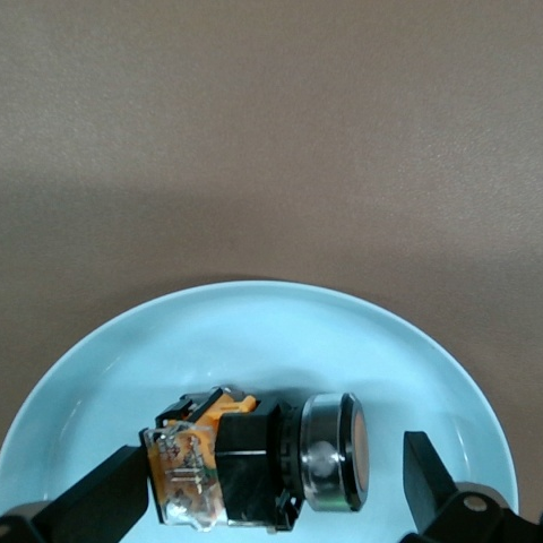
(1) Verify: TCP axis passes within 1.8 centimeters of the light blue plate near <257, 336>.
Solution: No
